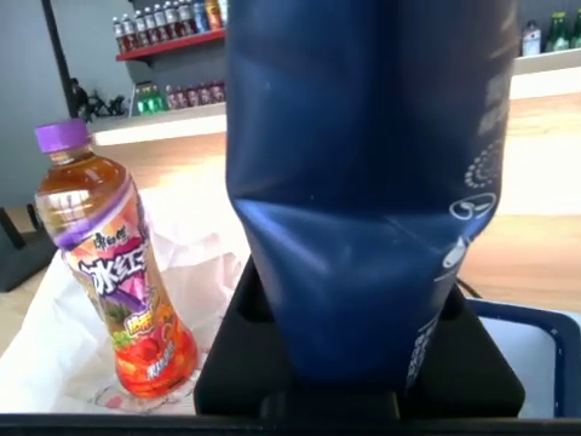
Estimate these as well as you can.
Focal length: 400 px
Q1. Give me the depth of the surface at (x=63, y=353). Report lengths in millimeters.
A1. Somewhere near 349 mm.

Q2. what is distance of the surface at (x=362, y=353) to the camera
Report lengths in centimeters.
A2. Somewhere near 6.5 cm.

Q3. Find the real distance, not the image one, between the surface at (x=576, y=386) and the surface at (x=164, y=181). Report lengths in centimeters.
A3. I'd say 64.3 cm.

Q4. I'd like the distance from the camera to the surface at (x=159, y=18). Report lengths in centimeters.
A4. It's about 199.1 cm away.

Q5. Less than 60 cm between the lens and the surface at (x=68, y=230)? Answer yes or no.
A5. Yes.

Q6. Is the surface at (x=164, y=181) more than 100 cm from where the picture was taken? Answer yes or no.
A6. No.

